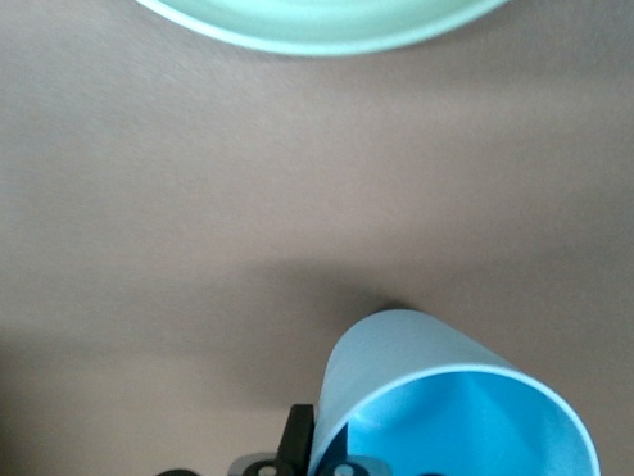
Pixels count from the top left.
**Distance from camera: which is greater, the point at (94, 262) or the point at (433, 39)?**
The point at (94, 262).

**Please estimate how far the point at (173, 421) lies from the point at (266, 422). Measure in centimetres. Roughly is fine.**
5 centimetres or so.

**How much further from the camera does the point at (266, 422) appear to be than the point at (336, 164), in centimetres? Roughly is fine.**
5 centimetres.

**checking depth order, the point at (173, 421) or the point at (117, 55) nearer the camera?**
The point at (117, 55), it seems.

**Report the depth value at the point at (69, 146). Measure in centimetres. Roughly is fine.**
20 centimetres or so.

